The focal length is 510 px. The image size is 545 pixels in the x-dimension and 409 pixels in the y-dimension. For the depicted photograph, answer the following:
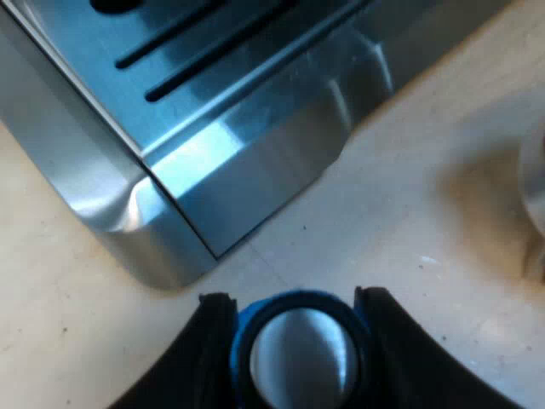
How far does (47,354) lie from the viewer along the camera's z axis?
179 mm

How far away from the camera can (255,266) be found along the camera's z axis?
0.617 feet

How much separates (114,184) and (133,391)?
7.6cm

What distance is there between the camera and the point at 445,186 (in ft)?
0.648

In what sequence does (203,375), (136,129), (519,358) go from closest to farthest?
(203,375) → (136,129) → (519,358)

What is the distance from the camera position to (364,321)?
10.0 centimetres

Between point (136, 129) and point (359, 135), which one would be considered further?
point (359, 135)

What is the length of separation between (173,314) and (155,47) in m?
0.090

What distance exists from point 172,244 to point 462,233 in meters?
0.106

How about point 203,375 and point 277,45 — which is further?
point 277,45

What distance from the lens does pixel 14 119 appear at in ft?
0.511

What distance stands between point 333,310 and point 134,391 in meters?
0.035

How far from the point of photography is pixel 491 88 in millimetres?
213

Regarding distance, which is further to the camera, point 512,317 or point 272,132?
point 512,317

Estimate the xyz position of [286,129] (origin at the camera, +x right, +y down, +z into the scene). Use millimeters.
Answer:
(2, -27, 156)

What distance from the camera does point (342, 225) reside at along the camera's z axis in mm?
193

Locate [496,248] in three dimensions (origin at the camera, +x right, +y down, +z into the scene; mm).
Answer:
(78, 11, 187)

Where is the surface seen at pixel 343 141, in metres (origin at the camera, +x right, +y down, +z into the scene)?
(0.023, -0.027, 0.182)

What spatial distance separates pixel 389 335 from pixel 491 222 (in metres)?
0.116

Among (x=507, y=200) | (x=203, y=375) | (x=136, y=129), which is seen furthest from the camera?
(x=507, y=200)

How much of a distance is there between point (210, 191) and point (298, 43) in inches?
2.06

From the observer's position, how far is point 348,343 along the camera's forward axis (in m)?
0.087

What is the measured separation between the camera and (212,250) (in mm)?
167
